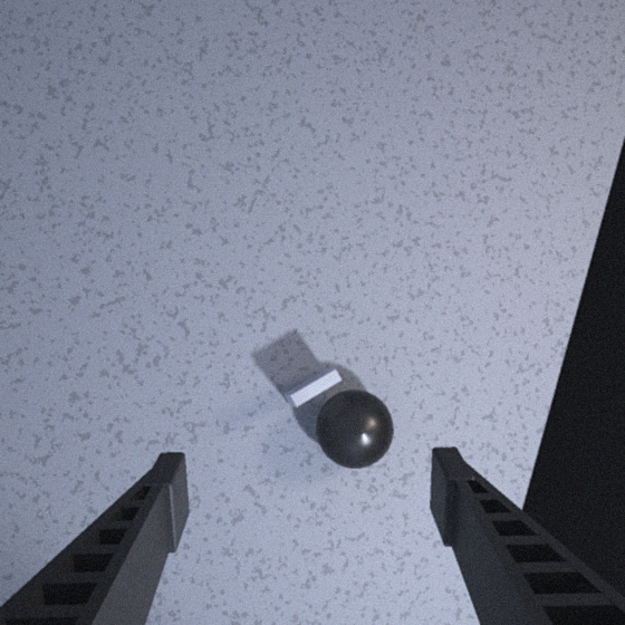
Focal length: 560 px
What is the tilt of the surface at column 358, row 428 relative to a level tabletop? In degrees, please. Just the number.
8

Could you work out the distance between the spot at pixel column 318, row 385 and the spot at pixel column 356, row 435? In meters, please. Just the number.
0.050

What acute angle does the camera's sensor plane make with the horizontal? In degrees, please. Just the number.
10

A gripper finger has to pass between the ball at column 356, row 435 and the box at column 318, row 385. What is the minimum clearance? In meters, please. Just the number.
0.010

